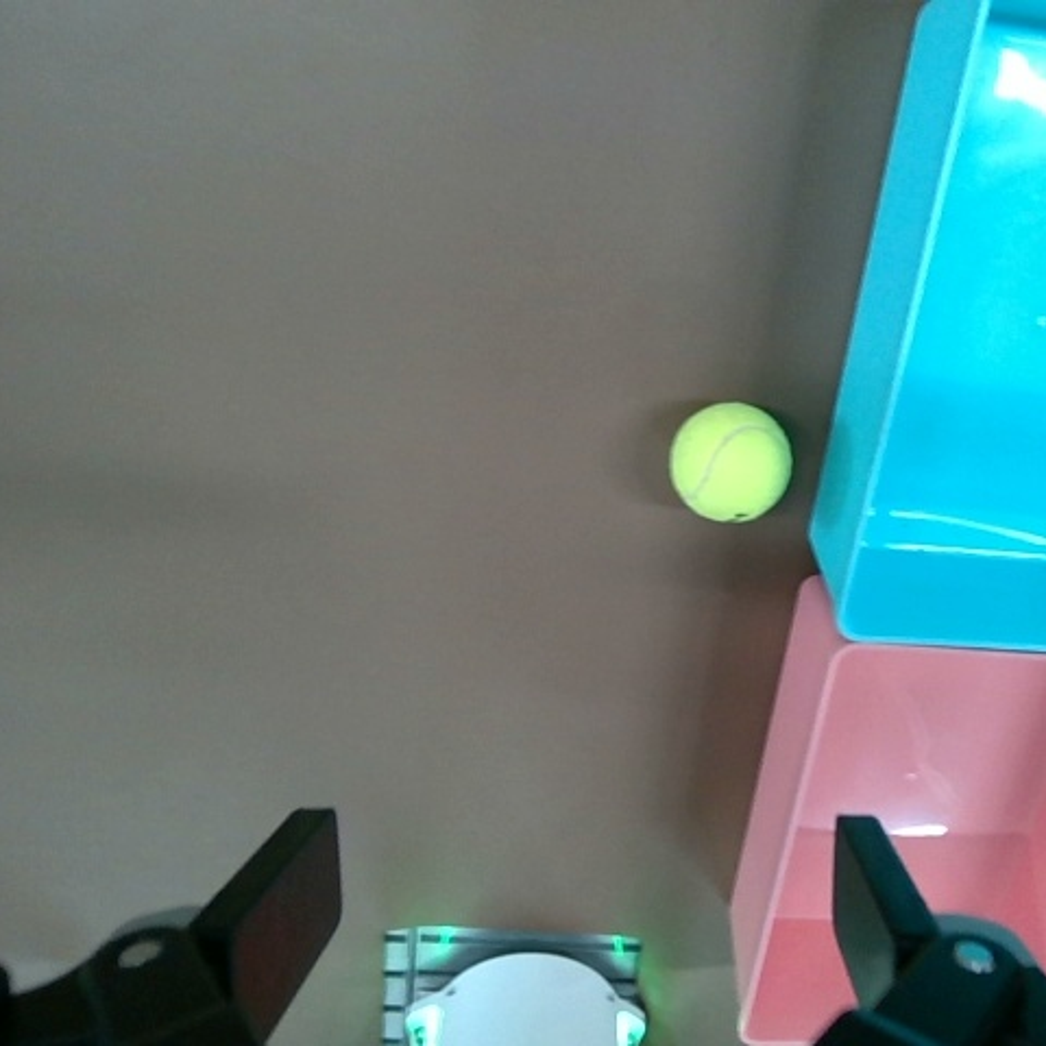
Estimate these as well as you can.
Width-wise, the tennis ball near (728, 456) comes in at 0.066 m.
Given the tennis ball near (728, 456) and the pink bin near (1025, 774), the farther one from the lens is the pink bin.
The vector from the tennis ball near (728, 456) to the pink bin near (1025, 774) has a length of 0.365 m.
